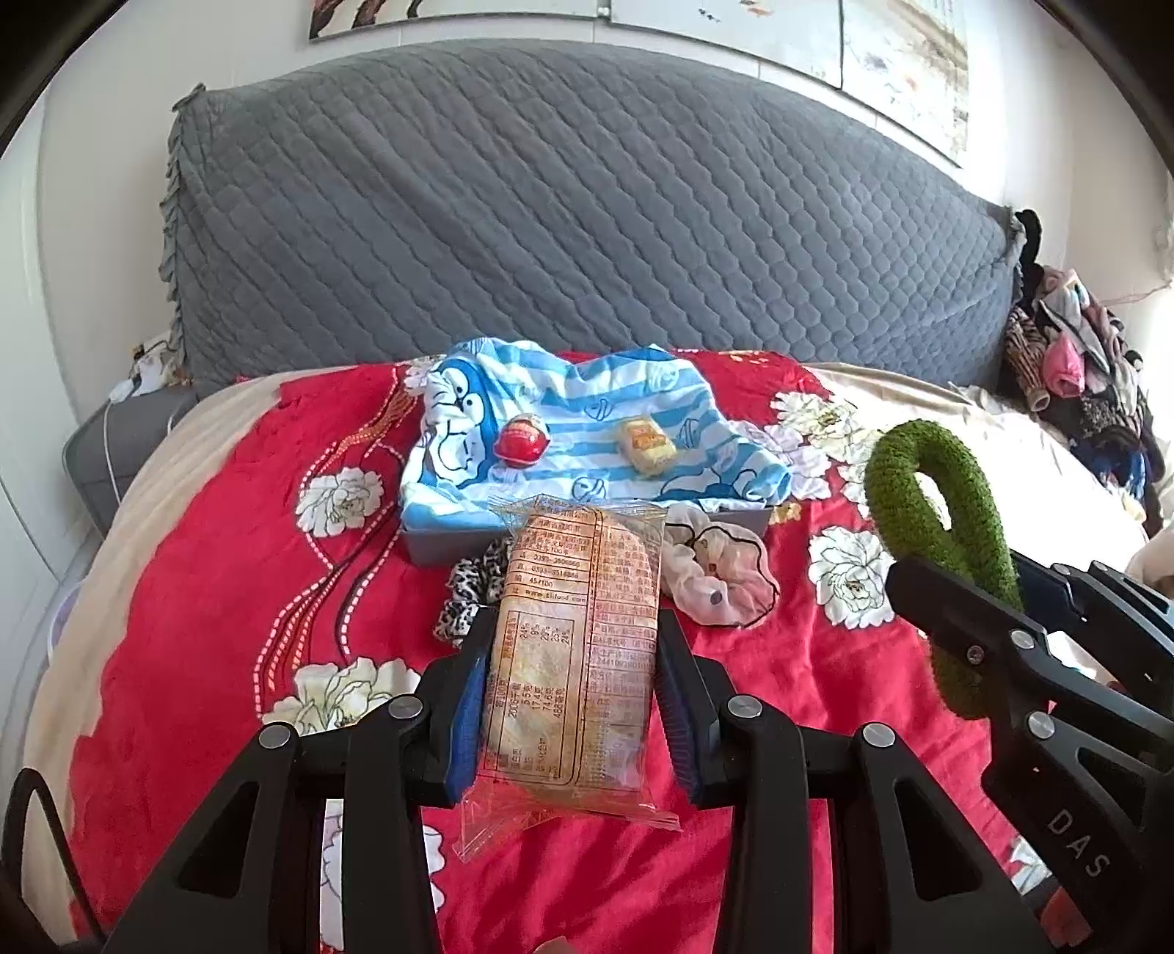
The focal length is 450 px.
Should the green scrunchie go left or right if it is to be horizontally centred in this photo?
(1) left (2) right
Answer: 1
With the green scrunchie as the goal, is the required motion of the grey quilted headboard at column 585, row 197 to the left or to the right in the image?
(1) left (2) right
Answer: 2
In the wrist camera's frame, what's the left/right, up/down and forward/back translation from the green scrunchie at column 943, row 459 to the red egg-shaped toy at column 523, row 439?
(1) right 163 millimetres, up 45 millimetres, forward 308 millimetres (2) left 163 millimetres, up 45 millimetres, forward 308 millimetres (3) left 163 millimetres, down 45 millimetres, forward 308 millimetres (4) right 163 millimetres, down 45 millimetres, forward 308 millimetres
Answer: 2
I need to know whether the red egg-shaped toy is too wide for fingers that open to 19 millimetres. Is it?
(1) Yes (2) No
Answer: 1
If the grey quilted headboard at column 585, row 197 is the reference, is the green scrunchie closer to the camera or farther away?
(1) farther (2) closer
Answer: 2
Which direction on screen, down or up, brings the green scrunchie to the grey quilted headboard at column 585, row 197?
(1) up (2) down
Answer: 1
